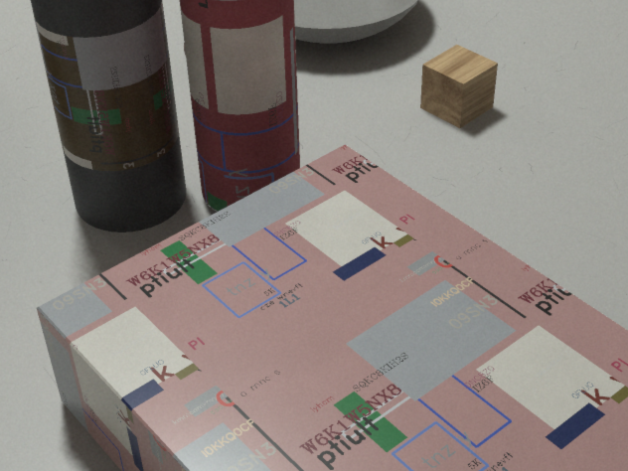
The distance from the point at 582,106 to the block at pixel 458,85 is 0.081 metres.
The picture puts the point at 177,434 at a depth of 0.373 metres.
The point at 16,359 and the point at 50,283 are 0.050 metres apart.
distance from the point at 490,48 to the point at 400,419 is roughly 0.359 metres
